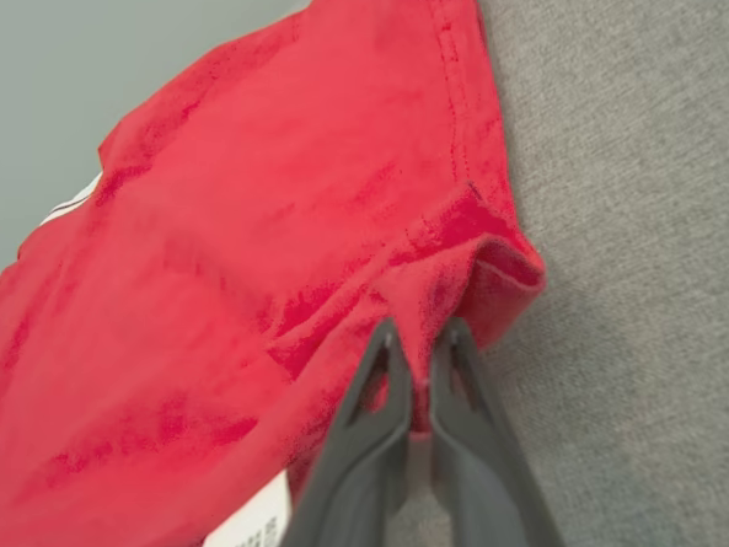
Query: Check: the spot at (x=143, y=543) nearer than 9 centimetres to camera?
Result: no
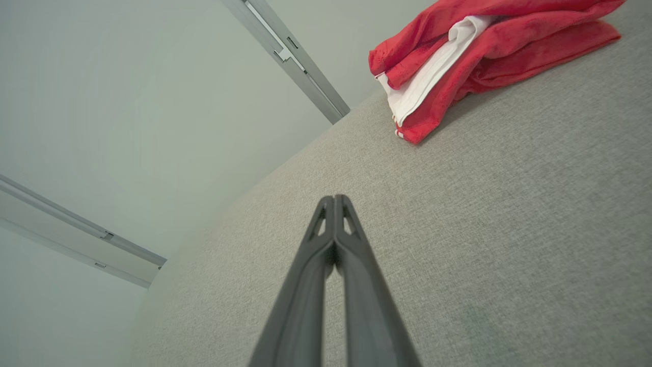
Query: Check: the spot at (x=152, y=258) nearer than 230 centimetres to camera?
Result: yes
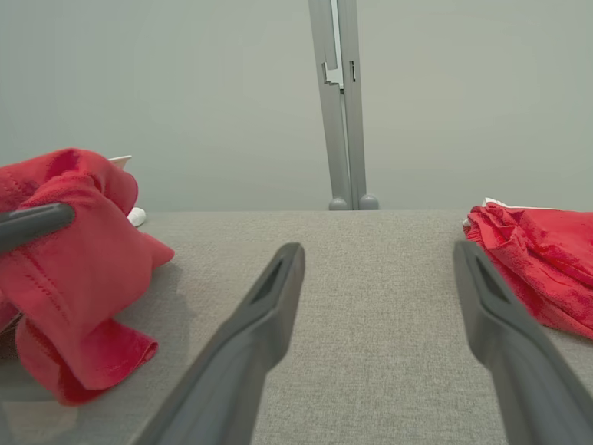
Query: Check: the spot at (x=377, y=80) nearer than 31 centimetres to camera?
Result: no
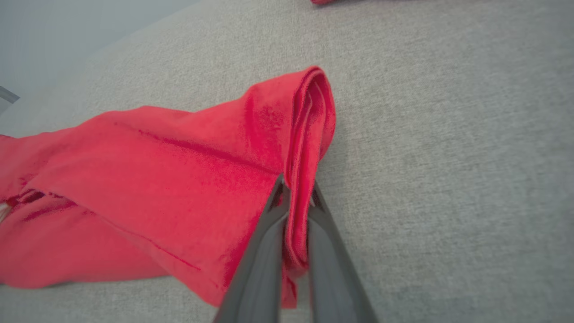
Query: Check: the spot at (x=454, y=43) nearer than 9.2 centimetres to camera?
Result: no
